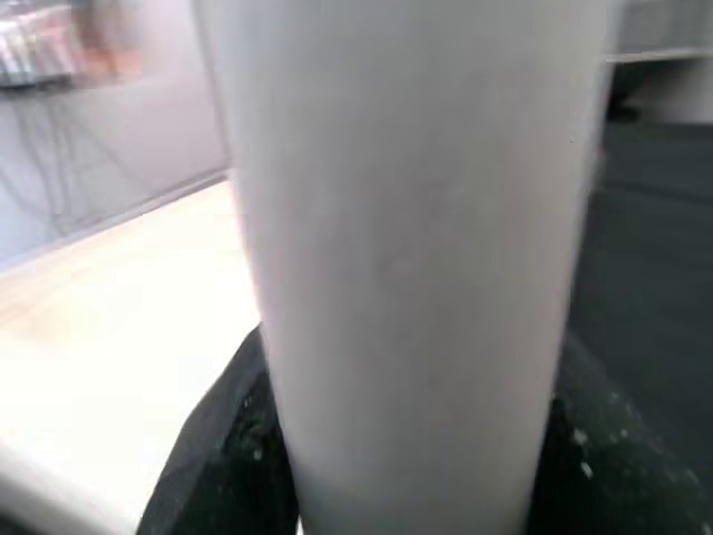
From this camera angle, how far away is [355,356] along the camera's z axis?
5.1cm

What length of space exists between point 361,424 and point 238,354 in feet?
0.087

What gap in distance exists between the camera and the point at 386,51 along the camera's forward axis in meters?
0.040

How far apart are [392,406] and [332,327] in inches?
0.45

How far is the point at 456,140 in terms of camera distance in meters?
0.043

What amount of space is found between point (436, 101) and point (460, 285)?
0.019 m

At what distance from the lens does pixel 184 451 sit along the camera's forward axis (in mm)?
59

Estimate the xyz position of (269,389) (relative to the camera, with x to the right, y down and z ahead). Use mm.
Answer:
(-12, 18, 64)

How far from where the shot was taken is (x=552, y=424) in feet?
0.191

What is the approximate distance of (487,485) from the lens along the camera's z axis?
0.180 ft

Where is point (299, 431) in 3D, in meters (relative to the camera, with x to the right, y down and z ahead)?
(-0.007, 0.022, 0.059)

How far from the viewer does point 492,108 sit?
42 millimetres

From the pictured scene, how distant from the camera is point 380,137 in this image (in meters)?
0.044
